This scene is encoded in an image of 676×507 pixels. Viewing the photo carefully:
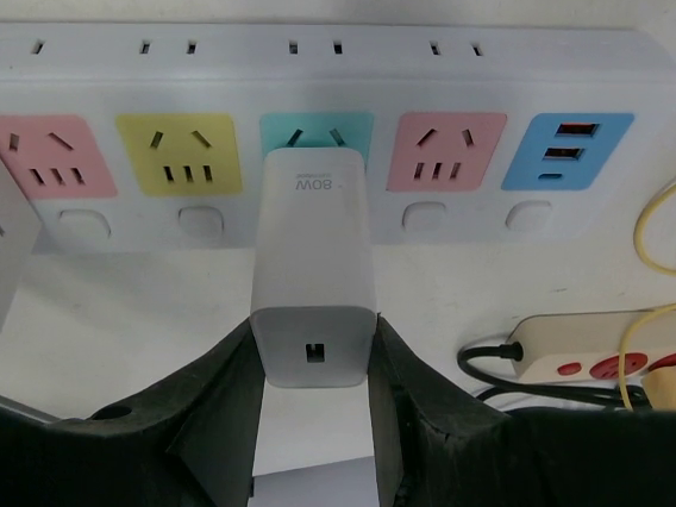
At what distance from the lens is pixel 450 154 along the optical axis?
15.4cm

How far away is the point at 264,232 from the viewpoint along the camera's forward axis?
129 mm

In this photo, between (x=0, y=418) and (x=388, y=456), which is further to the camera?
(x=388, y=456)

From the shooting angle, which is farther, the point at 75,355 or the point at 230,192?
the point at 75,355

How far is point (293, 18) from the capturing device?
0.147 m

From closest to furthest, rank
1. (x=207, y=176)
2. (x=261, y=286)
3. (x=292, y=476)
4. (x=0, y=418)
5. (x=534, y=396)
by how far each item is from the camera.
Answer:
(x=0, y=418) → (x=261, y=286) → (x=207, y=176) → (x=534, y=396) → (x=292, y=476)

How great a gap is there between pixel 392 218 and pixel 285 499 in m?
0.585

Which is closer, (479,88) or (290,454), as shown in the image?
(479,88)

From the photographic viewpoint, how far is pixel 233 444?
3.87 inches

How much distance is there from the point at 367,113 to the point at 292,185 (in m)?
0.031

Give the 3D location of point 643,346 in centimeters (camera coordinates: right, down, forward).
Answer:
(20.0, 6.1, 30.5)

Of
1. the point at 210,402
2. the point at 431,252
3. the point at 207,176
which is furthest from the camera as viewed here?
the point at 431,252

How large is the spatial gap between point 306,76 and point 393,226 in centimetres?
7.0

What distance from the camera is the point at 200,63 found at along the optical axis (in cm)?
12.9

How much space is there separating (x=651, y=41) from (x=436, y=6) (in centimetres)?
7.1

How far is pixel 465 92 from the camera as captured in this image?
0.450ft

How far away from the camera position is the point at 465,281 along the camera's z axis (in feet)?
0.897

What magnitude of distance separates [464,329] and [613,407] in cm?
19.1

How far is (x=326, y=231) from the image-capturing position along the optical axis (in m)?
0.129

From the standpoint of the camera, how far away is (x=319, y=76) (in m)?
0.131

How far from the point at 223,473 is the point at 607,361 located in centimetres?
30.0

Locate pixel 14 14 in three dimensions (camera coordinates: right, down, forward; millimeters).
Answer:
(-96, -71, 139)

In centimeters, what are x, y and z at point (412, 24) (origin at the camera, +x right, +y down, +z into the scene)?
(2.4, -7.4, 15.1)
